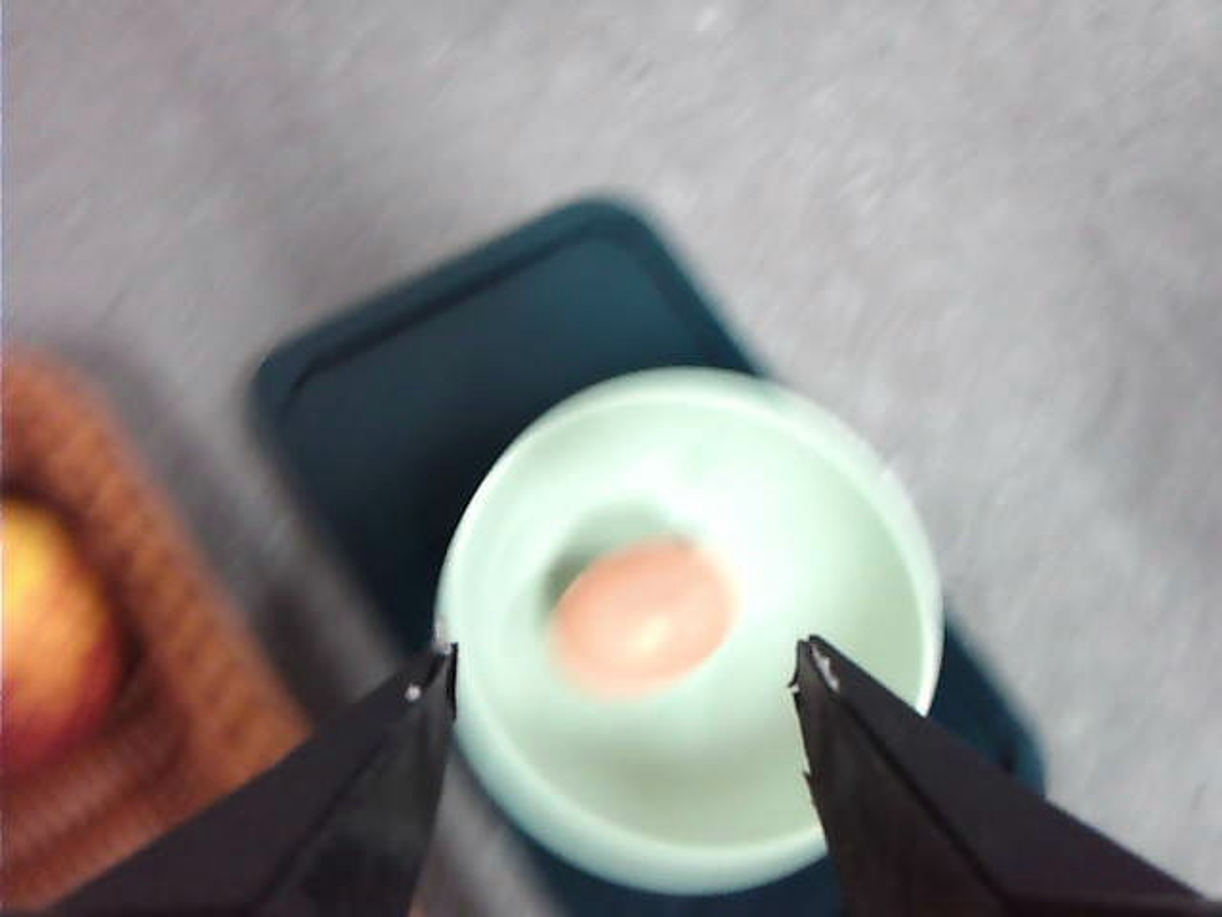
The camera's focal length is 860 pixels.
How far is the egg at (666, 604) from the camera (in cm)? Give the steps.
Real size ≈ 6.3 cm
Opposite edges: (559, 658), (725, 575)
Apparent size = sqrt((725 - 559)^2 + (658 - 575)^2) = 186 px
Depth = focal length * real size / apparent size = 860 * 6.3 / 186 = 29.1 cm
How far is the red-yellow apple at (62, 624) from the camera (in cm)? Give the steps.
Real size ≈ 6.0 cm
Opposite edges: (62, 524), (62, 751)
Apparent size = 751 - 524 = 227 px
Depth = focal length * real size / apparent size = 860 * 6.0 / 227 = 22.7 cm
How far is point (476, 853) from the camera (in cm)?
26.8
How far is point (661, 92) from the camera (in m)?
0.36
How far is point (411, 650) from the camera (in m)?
0.28
